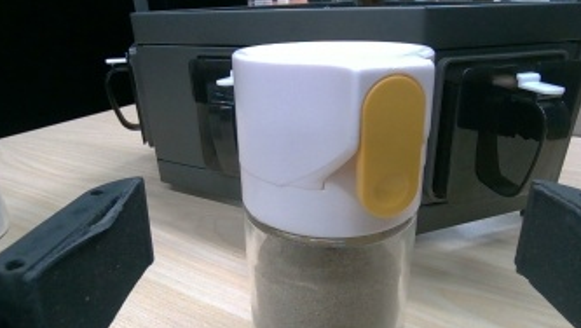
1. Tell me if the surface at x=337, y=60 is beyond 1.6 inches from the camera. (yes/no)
Yes
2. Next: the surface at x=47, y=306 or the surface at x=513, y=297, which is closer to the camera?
The surface at x=47, y=306
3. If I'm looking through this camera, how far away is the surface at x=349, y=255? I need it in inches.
4.5 inches
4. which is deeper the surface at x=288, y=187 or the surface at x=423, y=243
The surface at x=423, y=243
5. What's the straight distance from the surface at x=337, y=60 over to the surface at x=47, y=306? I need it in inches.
2.8 inches
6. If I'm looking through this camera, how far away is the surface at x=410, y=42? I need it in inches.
7.5 inches
